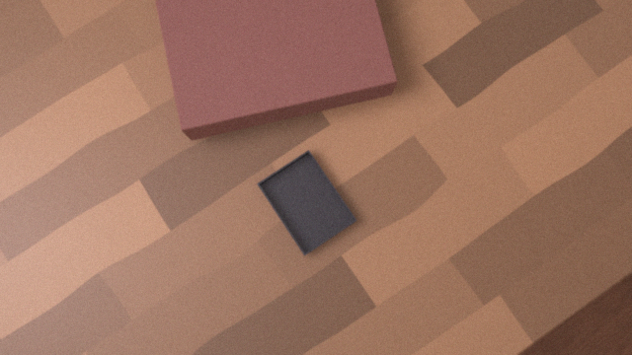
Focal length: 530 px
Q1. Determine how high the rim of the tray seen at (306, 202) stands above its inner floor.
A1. Around 0.3 inches.

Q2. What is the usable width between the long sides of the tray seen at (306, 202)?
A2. Around 2.2 inches.

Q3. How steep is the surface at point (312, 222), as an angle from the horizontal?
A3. Around 0 deg.

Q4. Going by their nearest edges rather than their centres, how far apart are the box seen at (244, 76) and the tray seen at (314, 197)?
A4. Around 1.4 inches.

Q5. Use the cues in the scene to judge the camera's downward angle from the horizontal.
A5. Around 81 deg.

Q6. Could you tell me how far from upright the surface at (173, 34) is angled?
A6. Around 90 deg.

